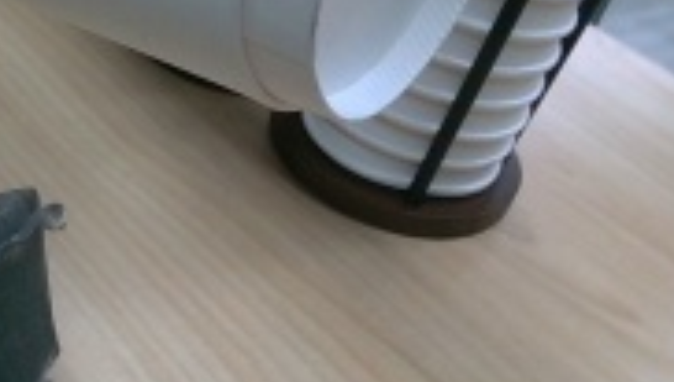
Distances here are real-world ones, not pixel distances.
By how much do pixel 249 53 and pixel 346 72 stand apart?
1.7cm

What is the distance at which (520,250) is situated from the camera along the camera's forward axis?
0.318 m

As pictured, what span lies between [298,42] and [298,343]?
15.8cm

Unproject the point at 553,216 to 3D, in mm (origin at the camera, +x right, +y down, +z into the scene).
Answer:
(92, 11, 344)

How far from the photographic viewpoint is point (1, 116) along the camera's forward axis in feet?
0.954

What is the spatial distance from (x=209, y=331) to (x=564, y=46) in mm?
170

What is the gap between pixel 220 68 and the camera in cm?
11.5

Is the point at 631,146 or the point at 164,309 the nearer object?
the point at 164,309

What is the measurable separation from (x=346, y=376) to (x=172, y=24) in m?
0.154

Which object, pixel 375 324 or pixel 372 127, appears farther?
pixel 372 127

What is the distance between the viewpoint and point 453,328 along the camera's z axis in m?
0.272

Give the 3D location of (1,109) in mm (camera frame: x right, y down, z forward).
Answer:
(-124, -30, 293)

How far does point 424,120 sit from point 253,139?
0.077 meters

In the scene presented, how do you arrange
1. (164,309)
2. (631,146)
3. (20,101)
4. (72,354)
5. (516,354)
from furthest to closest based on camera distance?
(631,146) > (20,101) > (516,354) > (164,309) > (72,354)

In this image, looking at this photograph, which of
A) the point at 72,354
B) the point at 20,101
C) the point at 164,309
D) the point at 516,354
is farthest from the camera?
the point at 20,101

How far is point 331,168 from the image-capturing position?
0.304m

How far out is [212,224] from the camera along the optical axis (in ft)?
0.913

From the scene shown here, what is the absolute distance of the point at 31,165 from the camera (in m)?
0.275

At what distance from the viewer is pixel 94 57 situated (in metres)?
0.340

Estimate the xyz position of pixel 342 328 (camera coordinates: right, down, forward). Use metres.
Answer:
(0.002, 0.044, 0.257)

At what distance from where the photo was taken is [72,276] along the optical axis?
0.241 m

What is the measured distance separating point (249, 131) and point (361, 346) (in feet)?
0.372
